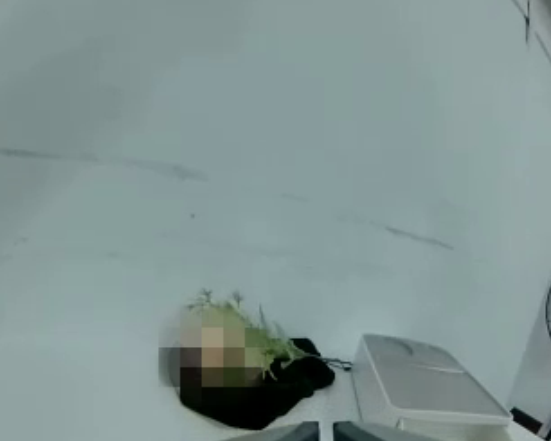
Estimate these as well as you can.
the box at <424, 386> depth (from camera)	30.7 cm
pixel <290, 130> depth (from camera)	50.6 cm
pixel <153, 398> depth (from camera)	33.1 cm
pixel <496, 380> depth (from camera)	99.1 cm
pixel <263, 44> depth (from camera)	47.9 cm
